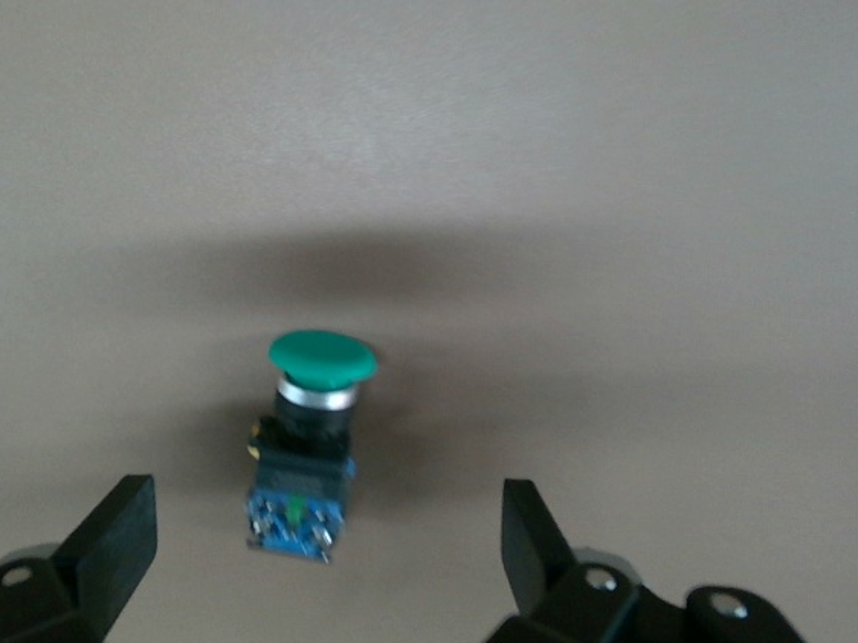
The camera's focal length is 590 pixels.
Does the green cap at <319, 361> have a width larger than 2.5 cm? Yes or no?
yes

